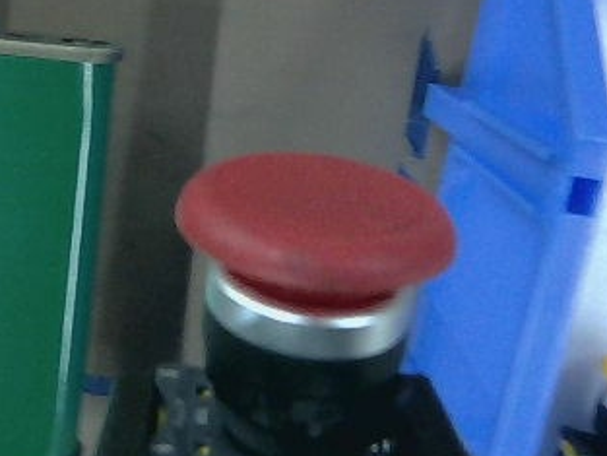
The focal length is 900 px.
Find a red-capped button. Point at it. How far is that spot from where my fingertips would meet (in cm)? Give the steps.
Where the fingertips would meet: at (270, 427), depth ~ 16.0 cm
Red-capped button: at (326, 233), depth ~ 12.8 cm
Ahead = object depth - fingertip depth = 12.8 - 16.0 = -3.2 cm
Right of the fingertips ~ 0.6 cm
Down from the fingertips ~ -3.9 cm
Total distance = sqrt(ahead**2 + right**2 + down**2) = sqrt((-3.2)**2 + 0.6**2 + (-3.9)**2) = 5.1 cm
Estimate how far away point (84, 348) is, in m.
0.33
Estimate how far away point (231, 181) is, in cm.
14.2
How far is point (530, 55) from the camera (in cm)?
29.4
